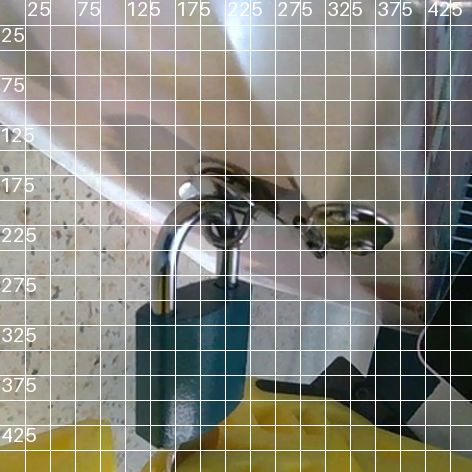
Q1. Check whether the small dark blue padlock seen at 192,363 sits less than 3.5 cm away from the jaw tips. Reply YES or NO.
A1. YES

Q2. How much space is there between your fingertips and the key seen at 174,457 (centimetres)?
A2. 1.5 cm

